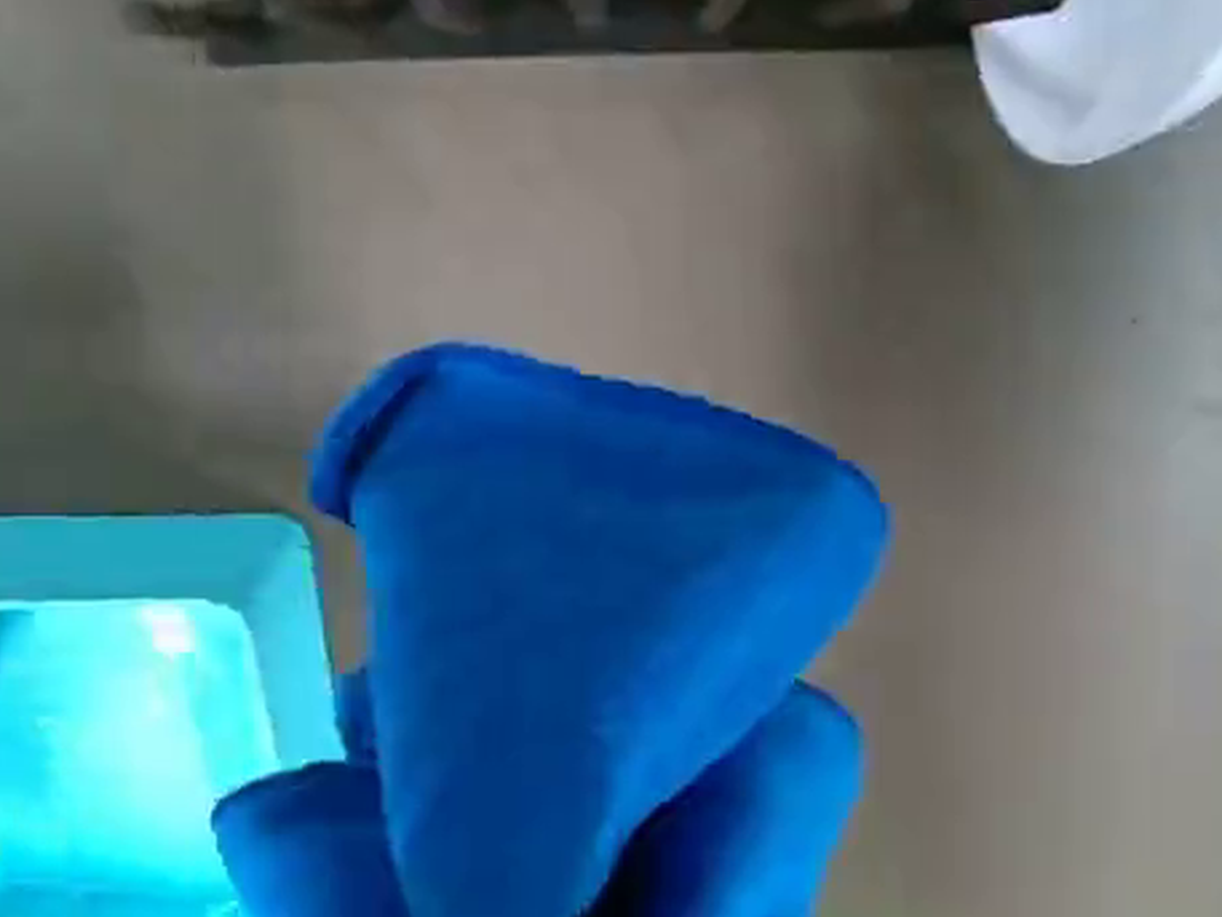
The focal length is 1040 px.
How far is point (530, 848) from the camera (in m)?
0.126
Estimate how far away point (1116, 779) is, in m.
0.493
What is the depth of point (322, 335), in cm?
41.6
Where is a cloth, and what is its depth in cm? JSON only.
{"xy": [613, 568], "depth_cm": 14.9}
